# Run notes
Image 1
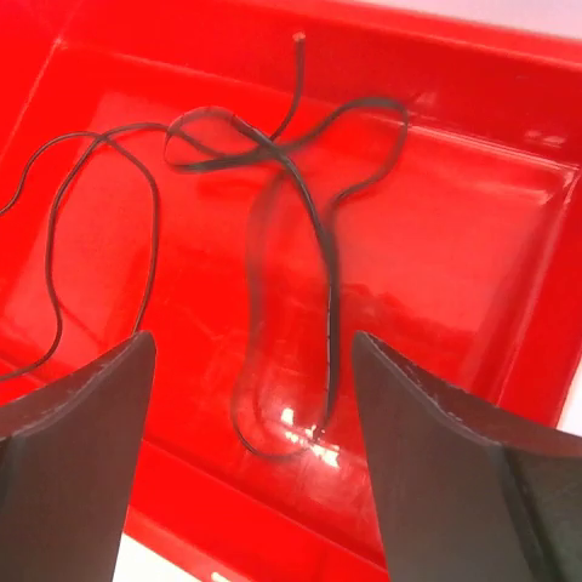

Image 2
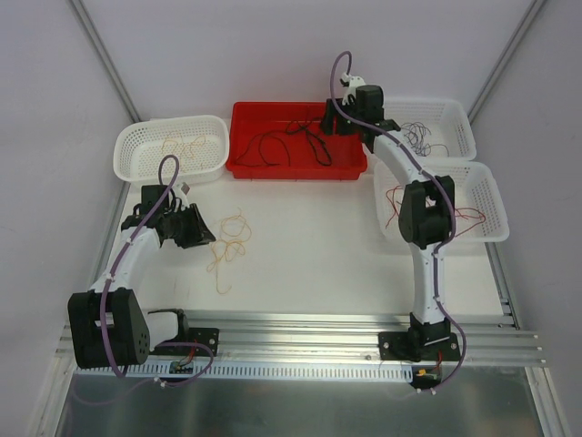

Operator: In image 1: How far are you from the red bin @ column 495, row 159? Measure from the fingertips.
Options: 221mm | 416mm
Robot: 221mm
